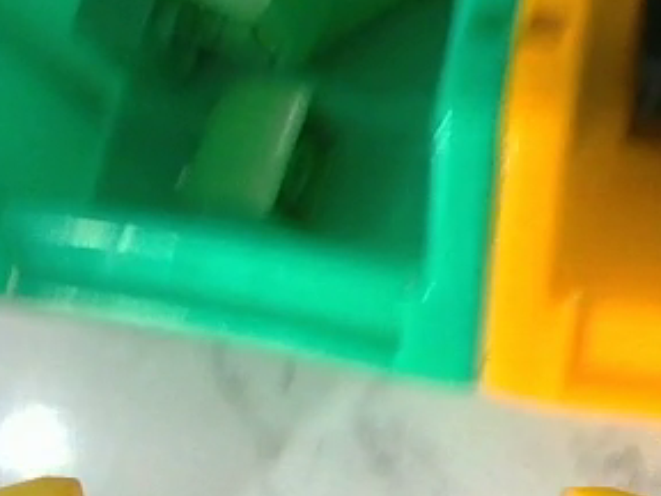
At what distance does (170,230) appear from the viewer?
0.184 metres

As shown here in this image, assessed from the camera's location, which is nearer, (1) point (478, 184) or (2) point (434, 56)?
(1) point (478, 184)

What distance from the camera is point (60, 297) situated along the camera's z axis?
202 millimetres

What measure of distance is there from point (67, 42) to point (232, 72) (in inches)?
1.69

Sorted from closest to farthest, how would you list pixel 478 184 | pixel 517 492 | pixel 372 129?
pixel 478 184 < pixel 517 492 < pixel 372 129

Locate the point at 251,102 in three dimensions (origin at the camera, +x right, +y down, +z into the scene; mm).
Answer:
(-18, -33, 205)

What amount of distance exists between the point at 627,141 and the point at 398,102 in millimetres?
56

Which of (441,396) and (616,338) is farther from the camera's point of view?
(441,396)

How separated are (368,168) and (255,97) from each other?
36mm

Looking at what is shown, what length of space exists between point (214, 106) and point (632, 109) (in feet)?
0.342

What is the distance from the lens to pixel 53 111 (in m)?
0.213

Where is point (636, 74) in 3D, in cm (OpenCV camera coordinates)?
(6.6, -3.7, 19.2)

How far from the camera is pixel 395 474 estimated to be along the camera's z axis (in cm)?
21.1

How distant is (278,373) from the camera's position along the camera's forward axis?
22.1cm

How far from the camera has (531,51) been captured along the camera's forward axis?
142 millimetres

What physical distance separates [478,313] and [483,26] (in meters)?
0.053

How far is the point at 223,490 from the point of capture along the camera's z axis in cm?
21.8

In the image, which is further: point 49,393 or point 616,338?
point 49,393

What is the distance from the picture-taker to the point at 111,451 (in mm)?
225

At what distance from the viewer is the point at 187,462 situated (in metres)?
0.221

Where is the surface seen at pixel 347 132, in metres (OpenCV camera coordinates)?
(0.004, -0.029, 0.227)

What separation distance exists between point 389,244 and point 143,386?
0.071m

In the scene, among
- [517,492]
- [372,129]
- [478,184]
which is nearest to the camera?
[478,184]
